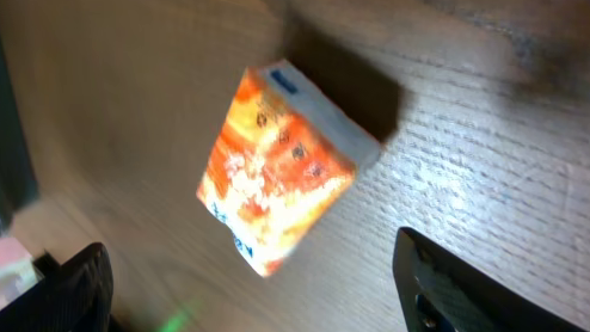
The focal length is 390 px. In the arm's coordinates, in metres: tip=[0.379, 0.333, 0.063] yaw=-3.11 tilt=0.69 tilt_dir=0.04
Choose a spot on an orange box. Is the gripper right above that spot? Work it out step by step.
Orange box: pixel (290, 153)
Going straight down, the gripper lands at: (317, 199)
Gap right in the picture ≈ -0.012 m
Gap up in the picture ≈ 0.012 m
Picture right, in the arm's axes = (cos(yaw), sin(yaw)) = (cos(-3.11), sin(-3.11)) = (-1.000, -0.032)
Picture up, in the arm's axes = (-sin(yaw), cos(yaw)) = (0.032, -1.000)
Move = gap right × picture right + gap up × picture up = -0.012 × (-1.000, -0.032) + 0.012 × (0.032, -1.000) = (0.012, -0.012) m
New position = tip + move = (0.379, 0.333) + (0.012, -0.012) = (0.391, 0.321) m
Distance to move = √(0.012² + (-0.012)²) = 0.017 m
Lined up (within 0.02 m)? 0.017 < 0.02, so yes
